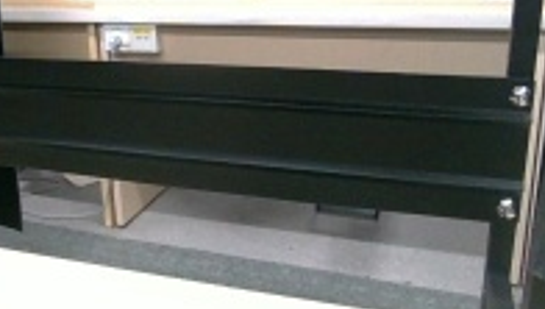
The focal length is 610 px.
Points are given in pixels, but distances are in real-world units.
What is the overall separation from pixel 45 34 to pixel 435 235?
48.87 inches

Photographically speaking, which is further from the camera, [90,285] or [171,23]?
[171,23]

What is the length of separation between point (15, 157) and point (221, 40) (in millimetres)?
1173

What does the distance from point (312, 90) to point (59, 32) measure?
147.6 cm

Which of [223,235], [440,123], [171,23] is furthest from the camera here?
[223,235]

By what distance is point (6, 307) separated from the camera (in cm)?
39.0

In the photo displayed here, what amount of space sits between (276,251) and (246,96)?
1.532 metres

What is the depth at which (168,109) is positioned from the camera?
0.250m

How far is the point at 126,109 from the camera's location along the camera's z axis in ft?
0.836

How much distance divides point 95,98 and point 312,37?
44.91 inches

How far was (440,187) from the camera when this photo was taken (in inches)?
9.10

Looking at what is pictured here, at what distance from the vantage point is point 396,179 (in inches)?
9.27

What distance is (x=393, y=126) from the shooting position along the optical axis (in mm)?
229

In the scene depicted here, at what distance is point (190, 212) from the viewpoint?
78.05 inches

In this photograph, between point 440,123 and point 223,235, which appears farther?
point 223,235

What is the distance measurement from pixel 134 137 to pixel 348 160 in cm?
9.2

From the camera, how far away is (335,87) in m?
0.232

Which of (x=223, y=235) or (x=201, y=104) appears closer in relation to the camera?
(x=201, y=104)

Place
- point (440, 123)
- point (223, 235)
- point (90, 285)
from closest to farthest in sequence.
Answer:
1. point (440, 123)
2. point (90, 285)
3. point (223, 235)

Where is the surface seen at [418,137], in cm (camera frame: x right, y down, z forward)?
(5.2, -0.7, 22.8)

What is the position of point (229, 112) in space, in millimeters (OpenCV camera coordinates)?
(-18, -17, 244)

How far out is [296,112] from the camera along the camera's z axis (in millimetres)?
237

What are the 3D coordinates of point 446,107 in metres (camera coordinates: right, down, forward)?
(0.061, -0.017, 0.225)
